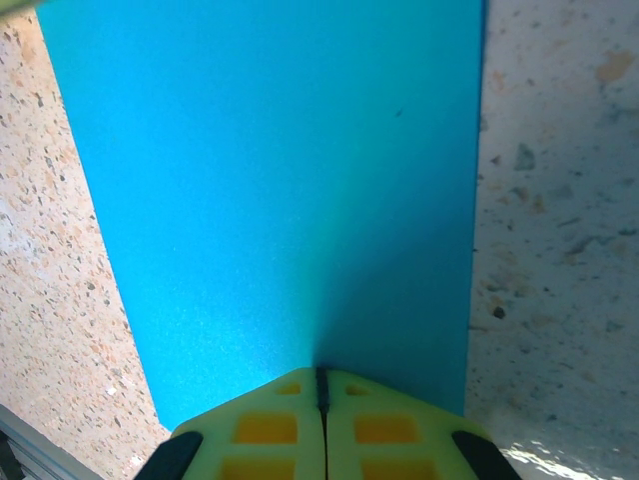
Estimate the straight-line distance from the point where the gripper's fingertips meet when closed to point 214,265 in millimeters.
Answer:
40

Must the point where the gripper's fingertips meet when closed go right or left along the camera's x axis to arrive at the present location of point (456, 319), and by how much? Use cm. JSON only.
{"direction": "right", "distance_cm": 2.3}

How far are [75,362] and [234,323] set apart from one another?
107 millimetres

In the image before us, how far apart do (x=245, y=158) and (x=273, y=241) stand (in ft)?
0.059

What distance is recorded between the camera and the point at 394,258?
7.1cm

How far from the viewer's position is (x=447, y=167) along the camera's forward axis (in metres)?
0.060

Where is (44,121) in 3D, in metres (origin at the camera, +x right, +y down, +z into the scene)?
(-0.076, -0.034, 0.107)

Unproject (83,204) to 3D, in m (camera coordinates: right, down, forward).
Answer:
(-0.069, -0.012, 0.113)

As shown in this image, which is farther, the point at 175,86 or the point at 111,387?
the point at 111,387

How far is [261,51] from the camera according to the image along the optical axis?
67 mm

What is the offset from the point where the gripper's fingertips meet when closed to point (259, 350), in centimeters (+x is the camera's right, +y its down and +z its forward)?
(-1.7, -0.7, 0.7)

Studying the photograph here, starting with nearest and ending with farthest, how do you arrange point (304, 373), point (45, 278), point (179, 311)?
point (304, 373) < point (179, 311) < point (45, 278)

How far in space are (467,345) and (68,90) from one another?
10.9cm

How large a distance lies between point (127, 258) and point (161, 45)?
0.202ft

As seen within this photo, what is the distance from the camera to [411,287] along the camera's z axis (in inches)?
2.81

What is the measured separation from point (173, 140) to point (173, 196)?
0.014 metres

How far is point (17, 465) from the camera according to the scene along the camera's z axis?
295mm

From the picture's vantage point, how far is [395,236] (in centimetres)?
6.9

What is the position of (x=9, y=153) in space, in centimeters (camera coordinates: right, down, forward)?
(-9.9, -2.9, 12.2)

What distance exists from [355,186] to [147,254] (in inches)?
2.66

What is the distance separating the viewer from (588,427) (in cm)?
6.6

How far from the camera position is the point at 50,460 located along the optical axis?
0.249m

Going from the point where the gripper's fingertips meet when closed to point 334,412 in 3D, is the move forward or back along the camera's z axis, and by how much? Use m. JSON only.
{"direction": "back", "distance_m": 0.024}

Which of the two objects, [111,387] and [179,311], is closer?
[179,311]

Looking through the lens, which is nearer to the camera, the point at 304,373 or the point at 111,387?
the point at 304,373

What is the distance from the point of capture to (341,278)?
7.8 centimetres

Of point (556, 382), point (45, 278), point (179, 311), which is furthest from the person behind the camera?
point (45, 278)
